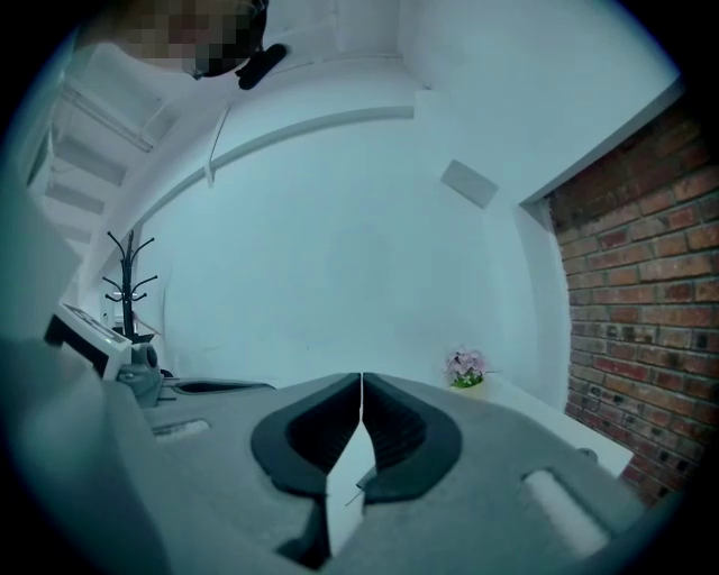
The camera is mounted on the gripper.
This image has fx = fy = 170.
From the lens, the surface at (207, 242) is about 74.0 cm away.
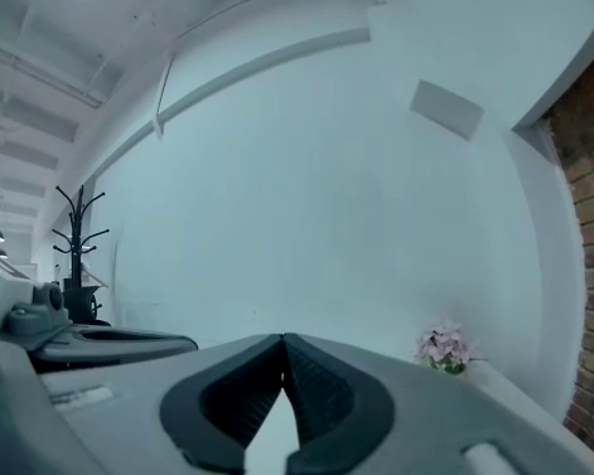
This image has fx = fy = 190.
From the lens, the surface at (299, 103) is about 71.8 cm away.
